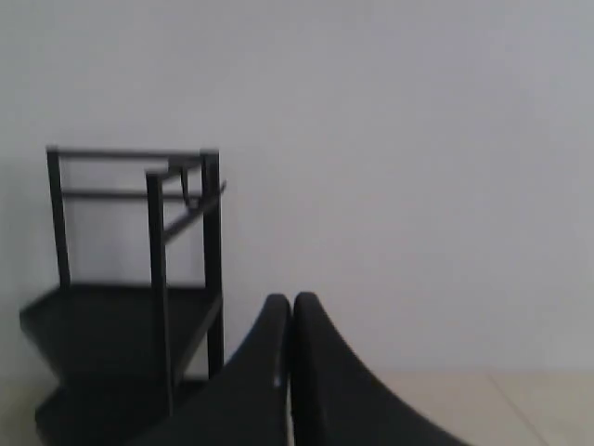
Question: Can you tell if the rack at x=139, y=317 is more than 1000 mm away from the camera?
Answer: Nope.

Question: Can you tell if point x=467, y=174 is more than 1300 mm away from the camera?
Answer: Nope.

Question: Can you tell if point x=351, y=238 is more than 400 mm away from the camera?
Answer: Yep.

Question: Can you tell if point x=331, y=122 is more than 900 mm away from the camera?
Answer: Nope.

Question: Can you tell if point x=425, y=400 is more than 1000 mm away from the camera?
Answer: Nope.

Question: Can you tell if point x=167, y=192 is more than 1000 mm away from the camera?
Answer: Nope.

